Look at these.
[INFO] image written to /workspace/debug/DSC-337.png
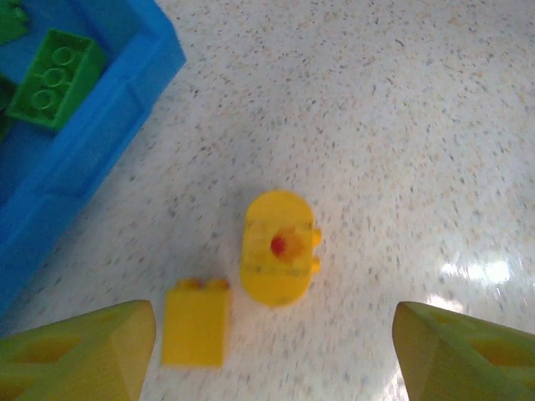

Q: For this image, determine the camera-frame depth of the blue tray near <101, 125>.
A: 6.7 in.
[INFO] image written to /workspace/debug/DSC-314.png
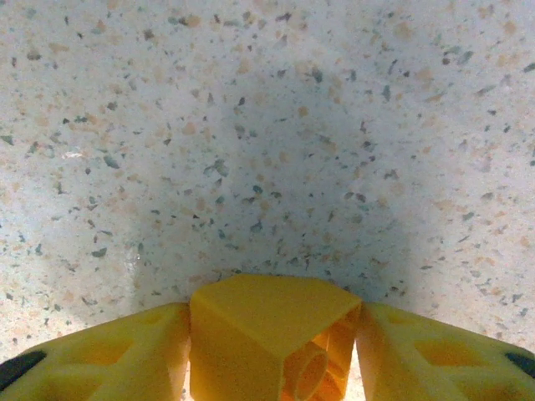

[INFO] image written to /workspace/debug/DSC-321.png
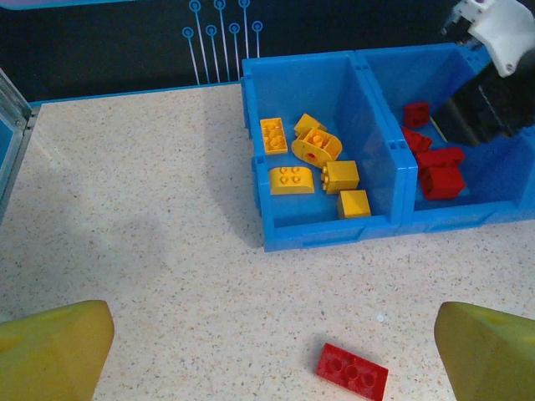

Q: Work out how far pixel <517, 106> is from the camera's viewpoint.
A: 11.3 in.
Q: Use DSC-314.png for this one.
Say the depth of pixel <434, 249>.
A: 3.4 in.
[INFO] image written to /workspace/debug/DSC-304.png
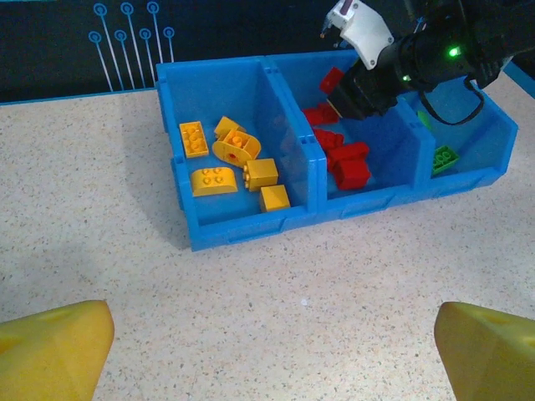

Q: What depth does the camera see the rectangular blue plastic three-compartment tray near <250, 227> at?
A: 14.7 in.
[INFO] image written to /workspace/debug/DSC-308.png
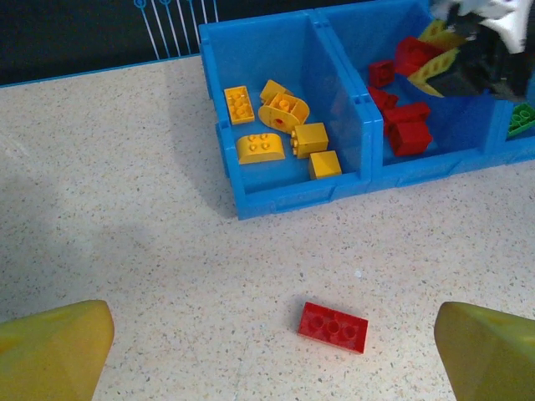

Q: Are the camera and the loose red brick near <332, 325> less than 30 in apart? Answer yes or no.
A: Yes.
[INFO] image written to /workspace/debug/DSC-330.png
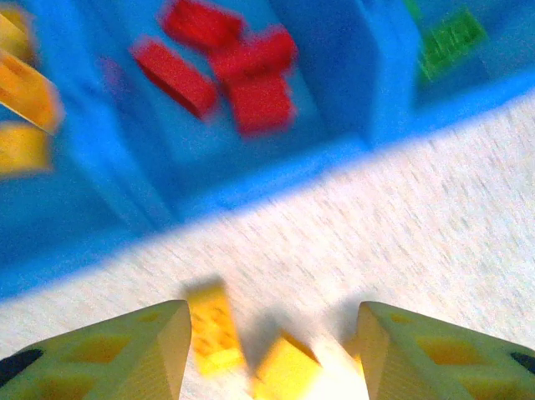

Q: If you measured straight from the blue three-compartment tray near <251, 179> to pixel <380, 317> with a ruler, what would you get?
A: 5.3 in.
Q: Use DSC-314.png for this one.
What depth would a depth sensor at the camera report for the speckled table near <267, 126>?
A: 3.2 in.
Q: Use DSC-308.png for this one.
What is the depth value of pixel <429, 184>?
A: 16.6 in.
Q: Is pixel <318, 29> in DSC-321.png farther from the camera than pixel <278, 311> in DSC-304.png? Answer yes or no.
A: Yes.
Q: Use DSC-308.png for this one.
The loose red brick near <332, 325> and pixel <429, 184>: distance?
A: 9.1 in.
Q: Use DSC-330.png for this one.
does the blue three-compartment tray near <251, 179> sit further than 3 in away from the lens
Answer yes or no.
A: Yes.
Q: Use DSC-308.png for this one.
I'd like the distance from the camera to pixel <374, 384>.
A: 12.2 in.
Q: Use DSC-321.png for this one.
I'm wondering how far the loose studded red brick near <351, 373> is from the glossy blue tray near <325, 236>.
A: 5.4 in.
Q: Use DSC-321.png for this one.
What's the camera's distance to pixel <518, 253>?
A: 15.6 in.
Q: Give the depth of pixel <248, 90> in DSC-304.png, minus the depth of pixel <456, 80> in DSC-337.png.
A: 9.8 in.
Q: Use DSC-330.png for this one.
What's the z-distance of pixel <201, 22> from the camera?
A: 9.9 in.
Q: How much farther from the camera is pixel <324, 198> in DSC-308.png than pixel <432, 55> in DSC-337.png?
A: 5.6 in.
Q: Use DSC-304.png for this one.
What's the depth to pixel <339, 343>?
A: 14.3 in.
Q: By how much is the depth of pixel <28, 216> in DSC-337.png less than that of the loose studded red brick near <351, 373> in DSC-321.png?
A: 6.2 in.
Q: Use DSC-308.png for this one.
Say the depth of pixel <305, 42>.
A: 17.1 in.
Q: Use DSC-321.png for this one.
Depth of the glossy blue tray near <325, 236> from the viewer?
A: 14.2 in.
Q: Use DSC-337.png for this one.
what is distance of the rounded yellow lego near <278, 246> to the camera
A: 6.8 in.
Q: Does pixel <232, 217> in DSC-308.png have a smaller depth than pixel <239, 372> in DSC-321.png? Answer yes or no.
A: No.
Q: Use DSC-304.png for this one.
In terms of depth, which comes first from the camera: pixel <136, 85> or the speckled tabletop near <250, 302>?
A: The speckled tabletop near <250, 302>.
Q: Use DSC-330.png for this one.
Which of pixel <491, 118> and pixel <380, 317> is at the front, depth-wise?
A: Pixel <380, 317>.
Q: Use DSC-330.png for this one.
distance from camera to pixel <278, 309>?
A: 9.6 in.
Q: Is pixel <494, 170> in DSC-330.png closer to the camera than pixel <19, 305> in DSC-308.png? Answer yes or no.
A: Yes.
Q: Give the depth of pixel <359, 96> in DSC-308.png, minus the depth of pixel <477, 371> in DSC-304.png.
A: 10.6 in.
